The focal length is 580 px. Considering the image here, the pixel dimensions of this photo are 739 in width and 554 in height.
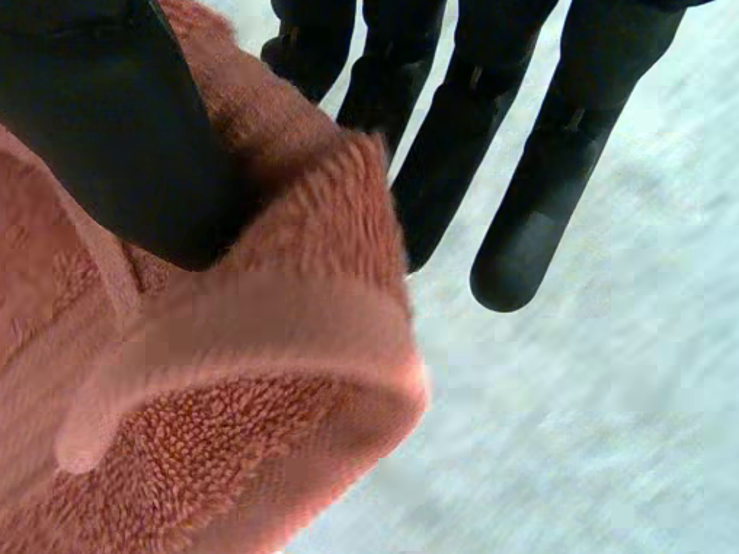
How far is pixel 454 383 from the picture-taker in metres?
0.62

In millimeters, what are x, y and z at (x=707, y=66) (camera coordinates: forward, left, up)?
(586, -329, 206)

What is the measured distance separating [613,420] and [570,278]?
15.0 centimetres

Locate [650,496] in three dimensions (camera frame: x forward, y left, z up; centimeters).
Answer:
(58.4, -28.0, -21.9)

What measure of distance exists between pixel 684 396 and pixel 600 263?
0.15 meters

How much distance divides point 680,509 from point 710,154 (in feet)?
1.15

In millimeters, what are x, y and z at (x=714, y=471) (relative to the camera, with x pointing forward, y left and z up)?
(572, -334, -189)

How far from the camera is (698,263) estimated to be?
1.909ft

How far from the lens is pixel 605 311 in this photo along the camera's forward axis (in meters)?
0.60

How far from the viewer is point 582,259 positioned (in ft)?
1.99

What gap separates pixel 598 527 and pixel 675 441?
0.12 m

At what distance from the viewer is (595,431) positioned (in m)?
0.60

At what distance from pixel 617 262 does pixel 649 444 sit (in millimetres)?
184

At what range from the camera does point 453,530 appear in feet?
2.02

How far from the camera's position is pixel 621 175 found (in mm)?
601

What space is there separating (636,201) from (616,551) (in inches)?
13.98

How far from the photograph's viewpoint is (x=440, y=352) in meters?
0.63

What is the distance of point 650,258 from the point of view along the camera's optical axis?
592 mm
